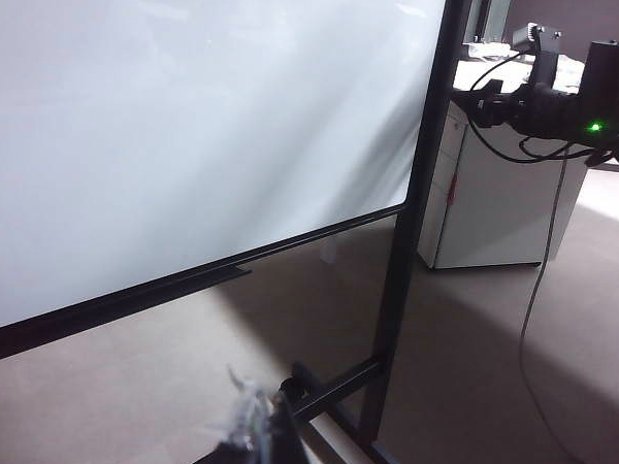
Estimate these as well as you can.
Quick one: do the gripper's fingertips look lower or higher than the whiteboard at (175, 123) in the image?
Lower
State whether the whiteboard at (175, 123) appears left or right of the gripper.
Left
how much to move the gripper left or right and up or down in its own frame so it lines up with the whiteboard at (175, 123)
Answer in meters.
0.123 m left, 0.053 m down
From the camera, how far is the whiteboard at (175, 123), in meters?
Approximately 0.445 m
